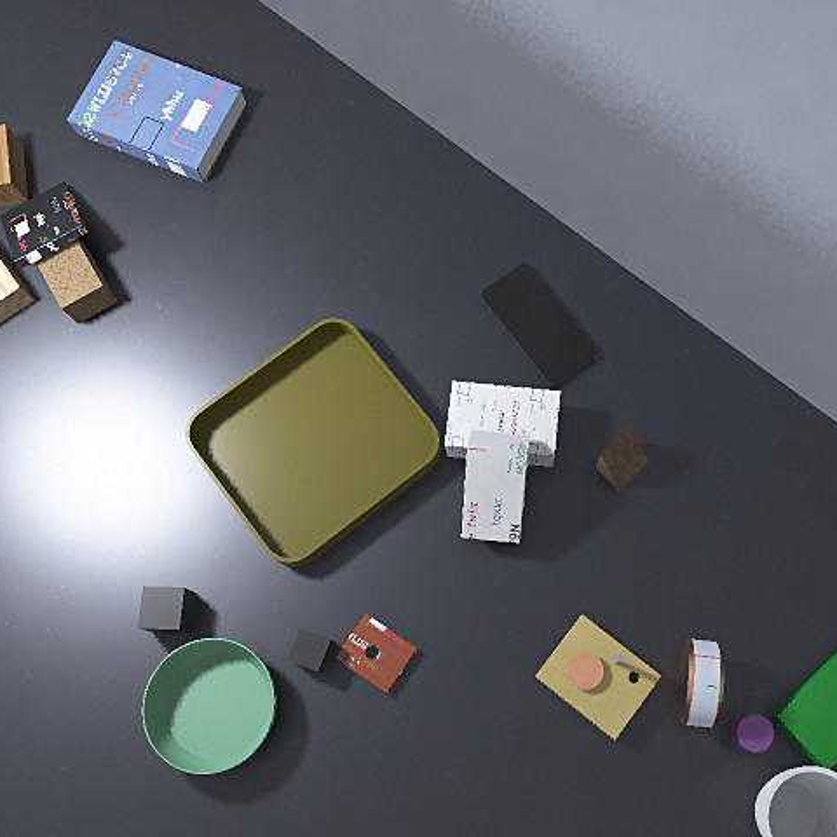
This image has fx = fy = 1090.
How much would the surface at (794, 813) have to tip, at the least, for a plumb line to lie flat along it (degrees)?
90
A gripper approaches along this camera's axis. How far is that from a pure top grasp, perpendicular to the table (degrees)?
17
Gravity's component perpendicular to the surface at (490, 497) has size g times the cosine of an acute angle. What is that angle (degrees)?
36
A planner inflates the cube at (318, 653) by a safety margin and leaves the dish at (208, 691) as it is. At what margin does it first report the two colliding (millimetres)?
21
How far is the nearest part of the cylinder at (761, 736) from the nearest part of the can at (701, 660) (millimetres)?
23
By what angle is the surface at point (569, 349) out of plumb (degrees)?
90
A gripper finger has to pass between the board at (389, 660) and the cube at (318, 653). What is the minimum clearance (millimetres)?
7
